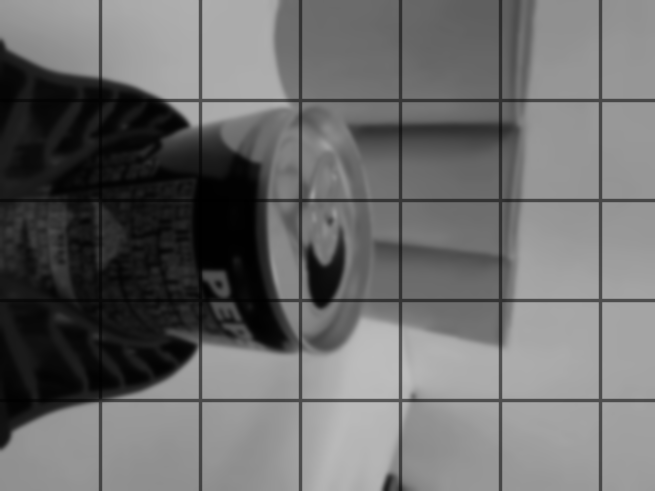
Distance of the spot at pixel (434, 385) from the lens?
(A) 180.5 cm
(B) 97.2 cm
B
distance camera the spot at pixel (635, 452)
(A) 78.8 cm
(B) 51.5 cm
A
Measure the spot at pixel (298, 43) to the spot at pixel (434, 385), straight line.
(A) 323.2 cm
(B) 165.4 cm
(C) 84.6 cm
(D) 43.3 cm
C
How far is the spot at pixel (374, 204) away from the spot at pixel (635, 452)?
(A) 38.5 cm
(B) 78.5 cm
B
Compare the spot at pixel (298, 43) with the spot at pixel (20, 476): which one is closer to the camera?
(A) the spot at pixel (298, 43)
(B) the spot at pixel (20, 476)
B
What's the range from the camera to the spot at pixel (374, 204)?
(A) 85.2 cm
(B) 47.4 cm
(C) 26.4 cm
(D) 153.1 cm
B
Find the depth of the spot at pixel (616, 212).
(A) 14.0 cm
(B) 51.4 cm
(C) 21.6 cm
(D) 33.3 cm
B
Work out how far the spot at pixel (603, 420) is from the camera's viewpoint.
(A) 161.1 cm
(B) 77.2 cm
B
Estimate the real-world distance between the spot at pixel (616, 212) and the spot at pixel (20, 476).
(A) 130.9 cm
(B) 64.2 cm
B
